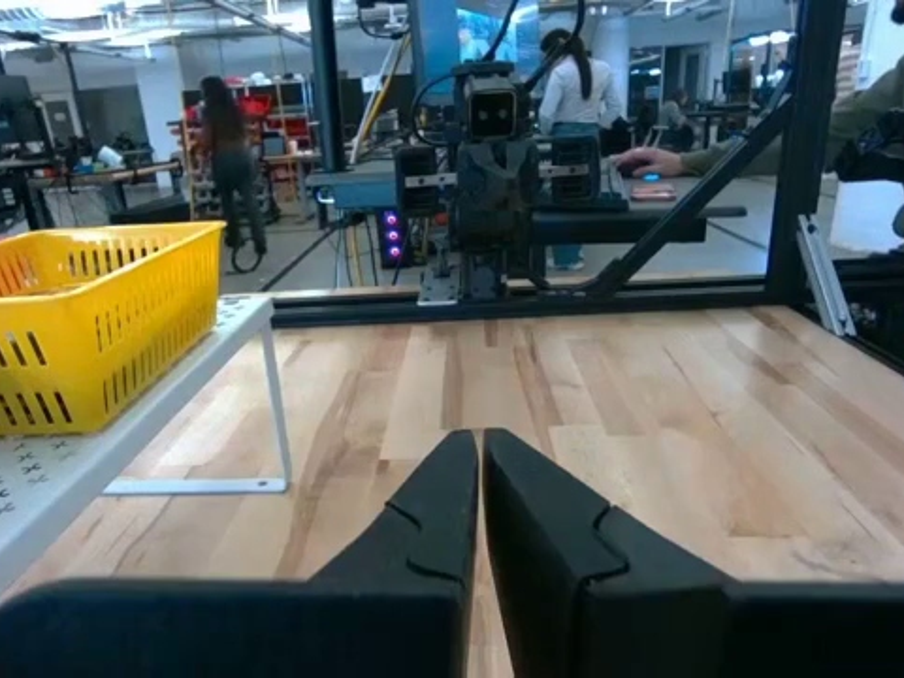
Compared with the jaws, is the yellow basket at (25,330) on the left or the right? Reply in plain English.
I'm going with left.
